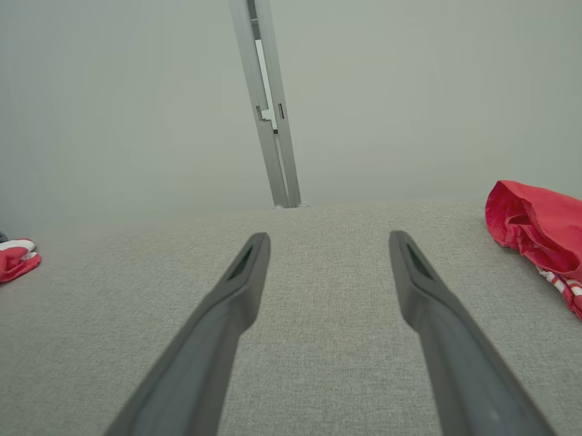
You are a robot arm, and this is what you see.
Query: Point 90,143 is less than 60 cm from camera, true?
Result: no
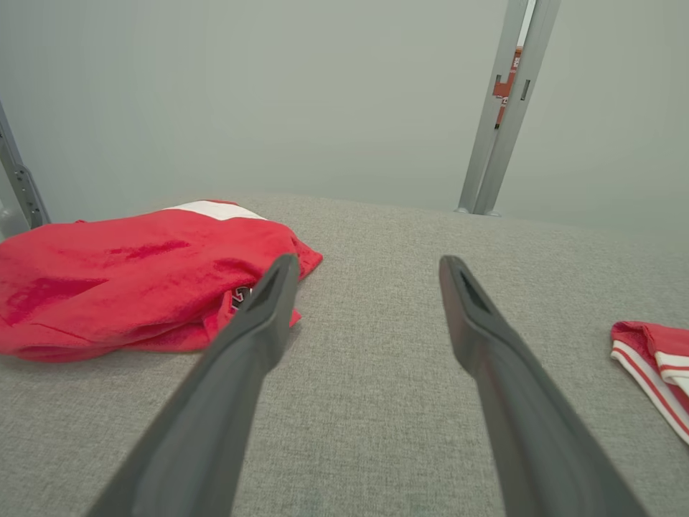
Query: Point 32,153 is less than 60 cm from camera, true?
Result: no
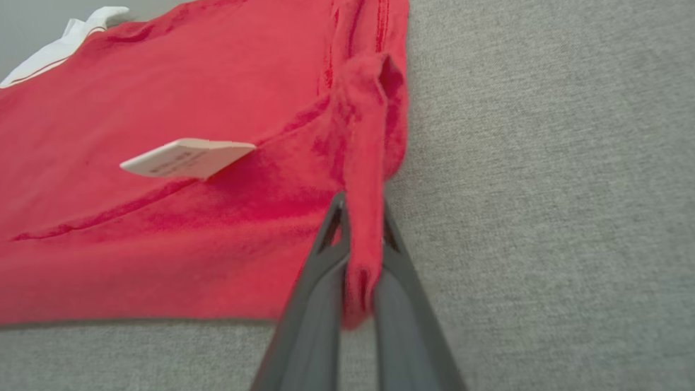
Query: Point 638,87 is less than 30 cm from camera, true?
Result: yes
